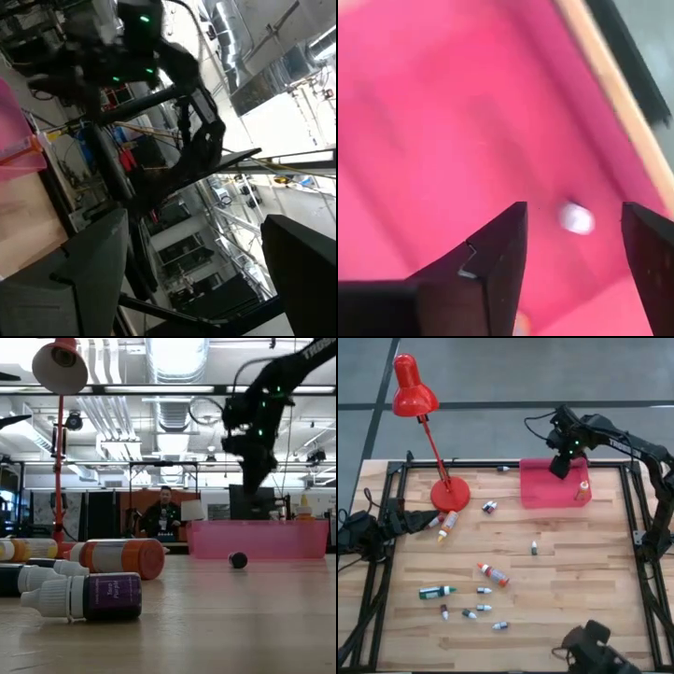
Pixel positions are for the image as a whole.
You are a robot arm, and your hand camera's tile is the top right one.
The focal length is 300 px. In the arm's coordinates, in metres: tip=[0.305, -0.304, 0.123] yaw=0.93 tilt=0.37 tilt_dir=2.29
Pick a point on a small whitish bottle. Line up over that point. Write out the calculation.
Small whitish bottle: pixel (576, 218)
Where the gripper would land: (552, 189)
Error right in the picture ≈ 0.014 m
Error up in the picture ≈ -0.015 m
Picture right, in the arm's axes = (cos(yaw), sin(yaw)) = (cos(0.93), sin(0.93)) = (0.598, 0.802)
Picture up, in the arm's axes = (-sin(yaw), cos(yaw)) = (-0.802, 0.598)
Move = error right · picture right + error up · picture up = 0.014 · (0.598, 0.802) + (-0.015) · (-0.802, 0.598) = (0.020, 0.002) m
Target = tip + move = (0.305, -0.304) + (0.020, 0.002) = (0.325, -0.302) m
Distance to move = √(0.020² + 0.002²) = 0.02010 m
Lined up already (within 0.02 m)? 0.02010 ≥ 0.02, so no
